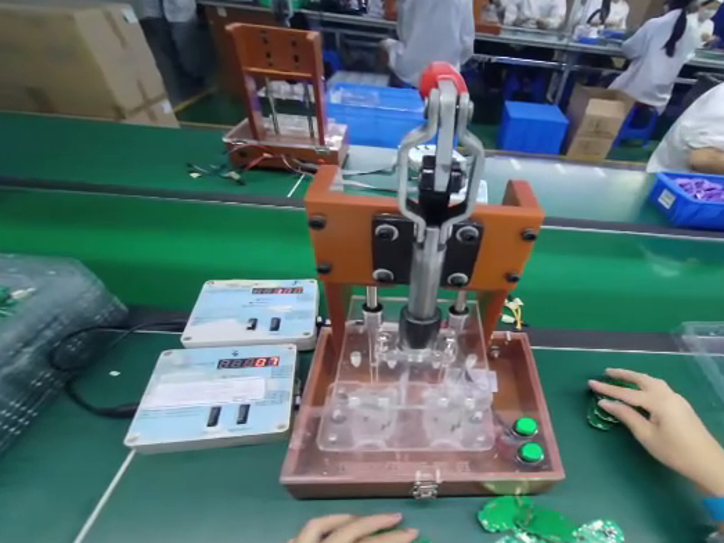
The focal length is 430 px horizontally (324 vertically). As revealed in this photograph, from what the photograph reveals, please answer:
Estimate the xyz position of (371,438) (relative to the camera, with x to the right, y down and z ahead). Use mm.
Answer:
(7, 153, 289)

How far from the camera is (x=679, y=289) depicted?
1.430 m

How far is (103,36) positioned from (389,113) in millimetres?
1025

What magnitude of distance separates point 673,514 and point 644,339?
10.06 inches

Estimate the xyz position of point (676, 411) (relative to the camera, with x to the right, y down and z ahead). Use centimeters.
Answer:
(26.0, 15.3, 29.8)

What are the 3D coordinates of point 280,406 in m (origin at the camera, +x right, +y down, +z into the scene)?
(-0.068, 0.154, 0.379)

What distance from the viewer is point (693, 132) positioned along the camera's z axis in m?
0.983

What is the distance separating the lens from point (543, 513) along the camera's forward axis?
0.939 feet

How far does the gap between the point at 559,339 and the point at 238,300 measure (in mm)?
396

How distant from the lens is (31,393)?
423mm

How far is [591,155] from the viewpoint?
313.3 cm

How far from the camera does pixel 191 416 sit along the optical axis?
0.376 m

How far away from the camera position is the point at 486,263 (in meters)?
0.244

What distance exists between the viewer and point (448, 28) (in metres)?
2.820

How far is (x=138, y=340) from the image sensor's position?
0.489m
